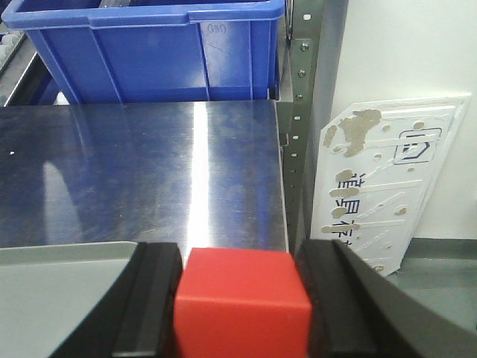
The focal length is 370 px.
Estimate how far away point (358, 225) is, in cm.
104.9
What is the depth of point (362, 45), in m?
0.73
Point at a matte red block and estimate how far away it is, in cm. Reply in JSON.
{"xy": [242, 294], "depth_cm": 8.9}
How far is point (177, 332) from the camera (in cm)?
8.7
